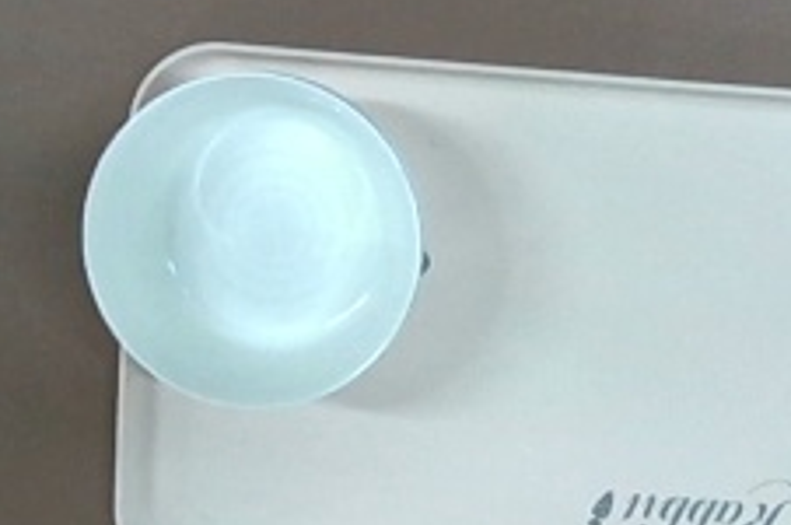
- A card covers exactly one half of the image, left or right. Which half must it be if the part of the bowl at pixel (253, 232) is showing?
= right
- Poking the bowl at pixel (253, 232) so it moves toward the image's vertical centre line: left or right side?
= left
